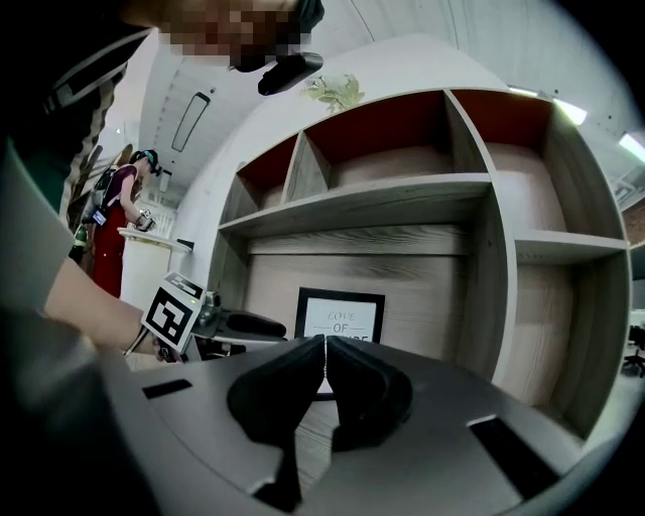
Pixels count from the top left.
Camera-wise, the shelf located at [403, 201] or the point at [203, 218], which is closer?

shelf located at [403, 201]

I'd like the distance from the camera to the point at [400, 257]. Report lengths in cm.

27

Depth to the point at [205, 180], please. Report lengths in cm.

150

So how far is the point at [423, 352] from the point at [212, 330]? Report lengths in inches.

13

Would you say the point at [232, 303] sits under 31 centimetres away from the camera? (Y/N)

N

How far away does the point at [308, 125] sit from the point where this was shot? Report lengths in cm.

29

